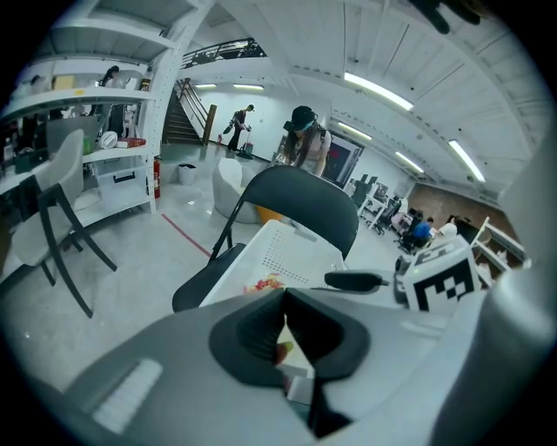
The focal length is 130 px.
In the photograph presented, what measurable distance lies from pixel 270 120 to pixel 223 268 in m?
4.62

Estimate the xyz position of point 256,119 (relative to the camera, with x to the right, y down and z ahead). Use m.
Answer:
(-0.871, -3.402, 3.642)

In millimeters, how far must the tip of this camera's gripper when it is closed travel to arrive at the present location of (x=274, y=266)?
390

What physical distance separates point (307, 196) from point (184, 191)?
173.3 cm

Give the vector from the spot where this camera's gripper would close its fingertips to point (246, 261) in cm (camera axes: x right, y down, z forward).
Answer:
(-9.3, 4.0, 18.9)

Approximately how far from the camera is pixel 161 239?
0.81 meters

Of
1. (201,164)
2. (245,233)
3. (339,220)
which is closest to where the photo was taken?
(339,220)

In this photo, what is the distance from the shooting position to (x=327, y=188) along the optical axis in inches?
17.46

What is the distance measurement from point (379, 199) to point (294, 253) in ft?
11.01

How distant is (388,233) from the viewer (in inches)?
145.90

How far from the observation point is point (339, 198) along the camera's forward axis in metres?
0.44

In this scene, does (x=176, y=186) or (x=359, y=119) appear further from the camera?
(x=359, y=119)

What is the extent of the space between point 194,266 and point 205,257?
11.7 centimetres

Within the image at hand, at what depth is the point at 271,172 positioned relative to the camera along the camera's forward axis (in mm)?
464

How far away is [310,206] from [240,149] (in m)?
4.46

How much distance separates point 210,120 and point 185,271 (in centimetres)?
415.4

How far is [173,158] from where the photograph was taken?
6.314 ft

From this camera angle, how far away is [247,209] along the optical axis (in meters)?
1.27

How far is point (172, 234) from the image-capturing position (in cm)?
89.6

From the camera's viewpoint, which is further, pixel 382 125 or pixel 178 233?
pixel 382 125

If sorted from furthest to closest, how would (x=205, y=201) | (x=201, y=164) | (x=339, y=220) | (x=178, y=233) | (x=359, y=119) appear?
(x=359, y=119), (x=201, y=164), (x=205, y=201), (x=178, y=233), (x=339, y=220)

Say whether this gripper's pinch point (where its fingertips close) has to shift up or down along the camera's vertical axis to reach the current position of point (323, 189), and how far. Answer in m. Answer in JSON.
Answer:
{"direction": "up", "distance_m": 0.171}

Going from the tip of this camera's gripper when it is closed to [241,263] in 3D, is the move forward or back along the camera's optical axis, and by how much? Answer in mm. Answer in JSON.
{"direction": "forward", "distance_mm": 150}

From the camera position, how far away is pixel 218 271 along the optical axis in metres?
0.42

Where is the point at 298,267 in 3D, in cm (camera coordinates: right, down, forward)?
(5.9, 16.3, 45.8)

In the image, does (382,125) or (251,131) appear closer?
(382,125)

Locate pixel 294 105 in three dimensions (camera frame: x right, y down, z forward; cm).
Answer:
(35.8, -352.7, 317.8)
